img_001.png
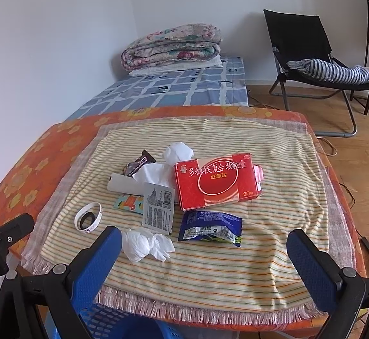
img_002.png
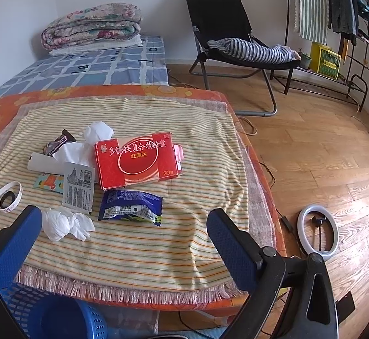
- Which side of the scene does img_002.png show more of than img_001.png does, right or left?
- Right
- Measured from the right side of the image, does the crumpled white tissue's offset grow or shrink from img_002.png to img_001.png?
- Shrink
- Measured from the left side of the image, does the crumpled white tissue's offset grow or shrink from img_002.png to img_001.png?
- Grow
